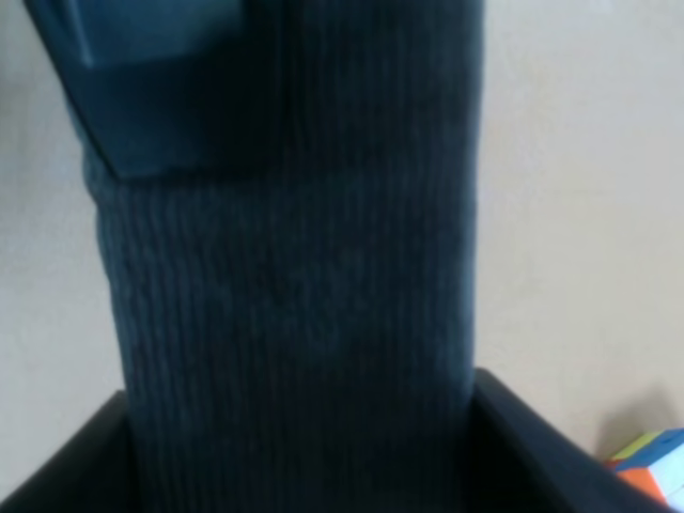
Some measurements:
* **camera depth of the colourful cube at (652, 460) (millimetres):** 335
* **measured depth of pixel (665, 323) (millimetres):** 409
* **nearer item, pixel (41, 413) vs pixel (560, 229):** pixel (41, 413)
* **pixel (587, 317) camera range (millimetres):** 395
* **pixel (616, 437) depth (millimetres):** 380
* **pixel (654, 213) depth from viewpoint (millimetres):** 427
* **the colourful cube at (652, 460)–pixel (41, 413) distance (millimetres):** 305
